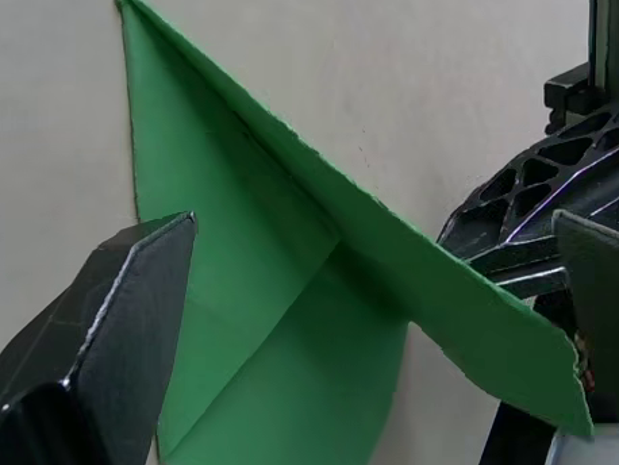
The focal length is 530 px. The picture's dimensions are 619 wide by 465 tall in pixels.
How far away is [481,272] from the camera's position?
0.106m

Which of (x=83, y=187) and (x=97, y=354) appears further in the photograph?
(x=83, y=187)

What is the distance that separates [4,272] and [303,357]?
0.082 m

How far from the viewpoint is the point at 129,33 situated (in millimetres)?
111

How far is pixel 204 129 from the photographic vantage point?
126mm

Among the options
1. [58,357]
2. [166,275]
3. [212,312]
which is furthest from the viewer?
[212,312]

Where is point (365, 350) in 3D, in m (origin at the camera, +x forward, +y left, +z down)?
(0.175, -0.018, 0.038)

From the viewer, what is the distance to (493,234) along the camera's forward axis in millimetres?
112

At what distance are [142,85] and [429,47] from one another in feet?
0.443

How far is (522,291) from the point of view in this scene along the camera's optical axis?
0.109 meters

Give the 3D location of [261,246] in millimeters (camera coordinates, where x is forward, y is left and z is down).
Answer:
(139, 12, 4)

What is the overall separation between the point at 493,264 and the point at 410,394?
10.2 cm

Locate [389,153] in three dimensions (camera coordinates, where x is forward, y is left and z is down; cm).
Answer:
(19.1, -2.9, -2.9)

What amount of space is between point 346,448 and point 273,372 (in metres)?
0.046

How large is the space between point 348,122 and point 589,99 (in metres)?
0.071

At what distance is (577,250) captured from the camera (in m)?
0.090

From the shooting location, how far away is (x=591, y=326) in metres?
0.087

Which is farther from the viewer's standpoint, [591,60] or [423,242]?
[591,60]

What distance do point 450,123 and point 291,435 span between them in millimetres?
141

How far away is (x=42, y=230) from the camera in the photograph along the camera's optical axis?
10.2cm

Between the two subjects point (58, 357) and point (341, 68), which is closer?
point (58, 357)

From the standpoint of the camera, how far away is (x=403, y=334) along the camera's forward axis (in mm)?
190

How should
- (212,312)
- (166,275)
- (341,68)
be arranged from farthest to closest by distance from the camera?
(341,68)
(212,312)
(166,275)
